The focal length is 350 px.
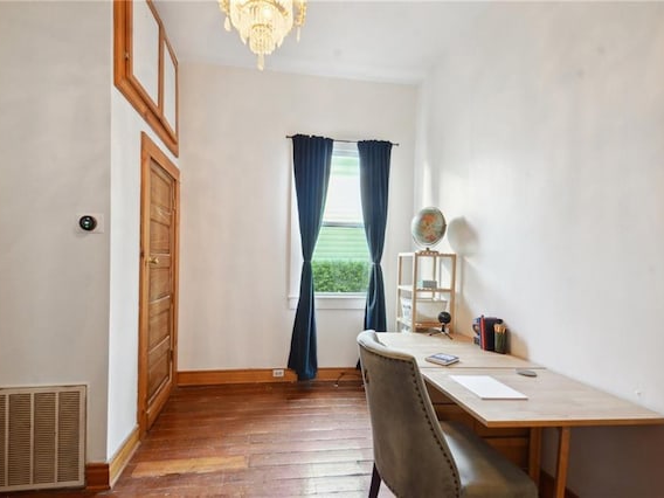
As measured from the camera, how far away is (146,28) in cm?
227

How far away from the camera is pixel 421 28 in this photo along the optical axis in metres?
2.78

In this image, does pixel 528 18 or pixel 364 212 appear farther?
pixel 364 212

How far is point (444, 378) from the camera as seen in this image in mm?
1673

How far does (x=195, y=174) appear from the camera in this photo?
10.7ft

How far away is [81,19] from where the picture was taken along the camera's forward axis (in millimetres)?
1801

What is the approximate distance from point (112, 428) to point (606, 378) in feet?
8.13

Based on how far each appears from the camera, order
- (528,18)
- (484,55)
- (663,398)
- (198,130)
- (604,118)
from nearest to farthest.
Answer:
(663,398) → (604,118) → (528,18) → (484,55) → (198,130)

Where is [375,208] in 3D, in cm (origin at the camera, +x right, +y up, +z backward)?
(43, 40, -349)

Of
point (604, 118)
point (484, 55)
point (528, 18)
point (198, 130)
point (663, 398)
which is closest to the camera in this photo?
point (663, 398)

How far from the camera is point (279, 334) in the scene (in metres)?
3.39

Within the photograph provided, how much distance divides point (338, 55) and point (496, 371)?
2812 millimetres

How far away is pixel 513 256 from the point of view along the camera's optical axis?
2.17 meters

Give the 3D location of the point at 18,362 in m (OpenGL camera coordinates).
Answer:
(-1.63, -0.59, -1.74)

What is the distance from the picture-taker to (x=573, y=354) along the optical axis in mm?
1742

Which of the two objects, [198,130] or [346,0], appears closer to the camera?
[346,0]

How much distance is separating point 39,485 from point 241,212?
7.65ft

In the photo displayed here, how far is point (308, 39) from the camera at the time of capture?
288cm

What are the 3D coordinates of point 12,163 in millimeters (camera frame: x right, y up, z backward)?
(-1653, 444, -1735)

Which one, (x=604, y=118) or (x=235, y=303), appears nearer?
(x=604, y=118)

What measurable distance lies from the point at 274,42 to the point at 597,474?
2.62m

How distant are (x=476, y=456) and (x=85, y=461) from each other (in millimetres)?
1948

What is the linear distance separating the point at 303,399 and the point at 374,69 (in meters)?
3.13
